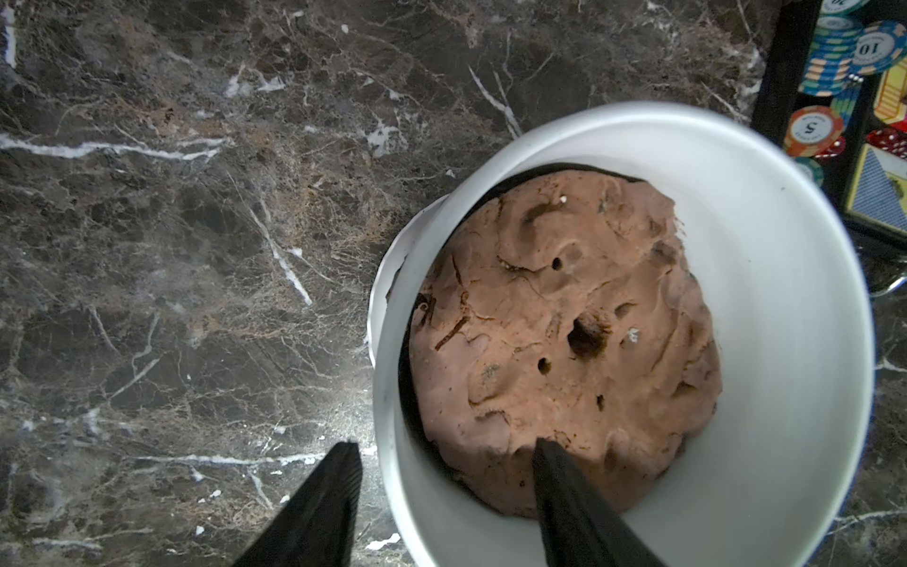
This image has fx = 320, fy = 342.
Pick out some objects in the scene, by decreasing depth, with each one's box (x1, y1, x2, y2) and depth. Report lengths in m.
poker chip: [784, 105, 844, 157], 0.301 m
poker chip: [807, 57, 852, 72], 0.301 m
brown clay: [410, 171, 722, 517], 0.155 m

